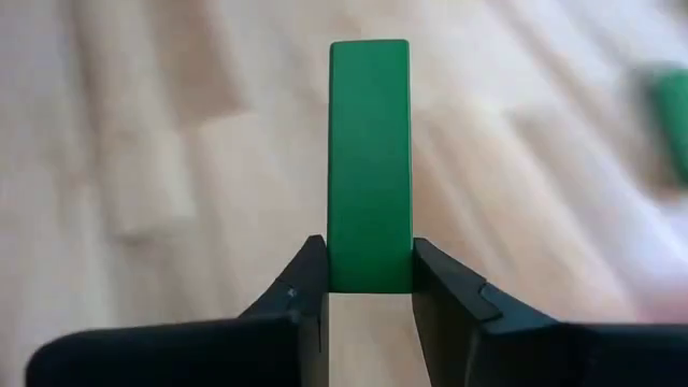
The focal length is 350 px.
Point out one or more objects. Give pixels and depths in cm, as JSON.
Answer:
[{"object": "green block", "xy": [369, 161], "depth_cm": 9.5}]

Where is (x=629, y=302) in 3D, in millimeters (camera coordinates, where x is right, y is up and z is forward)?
(131, -51, 163)

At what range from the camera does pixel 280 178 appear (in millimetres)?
179

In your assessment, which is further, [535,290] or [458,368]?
[535,290]

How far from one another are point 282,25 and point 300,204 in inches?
4.75

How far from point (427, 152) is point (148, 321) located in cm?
15.6

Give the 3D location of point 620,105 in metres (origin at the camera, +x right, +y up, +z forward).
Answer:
(0.160, 0.052, 0.205)

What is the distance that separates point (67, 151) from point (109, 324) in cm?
9.4

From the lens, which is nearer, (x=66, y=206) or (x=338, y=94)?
(x=338, y=94)

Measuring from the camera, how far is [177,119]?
189 mm

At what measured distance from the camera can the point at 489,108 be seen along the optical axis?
200mm

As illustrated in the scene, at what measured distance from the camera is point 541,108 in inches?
7.95

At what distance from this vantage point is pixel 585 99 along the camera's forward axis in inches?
8.10

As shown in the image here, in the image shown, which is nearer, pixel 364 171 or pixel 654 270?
pixel 364 171

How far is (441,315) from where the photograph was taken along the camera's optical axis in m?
0.075

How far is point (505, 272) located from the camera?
0.166 meters

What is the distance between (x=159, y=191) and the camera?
173mm

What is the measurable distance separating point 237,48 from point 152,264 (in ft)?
0.432
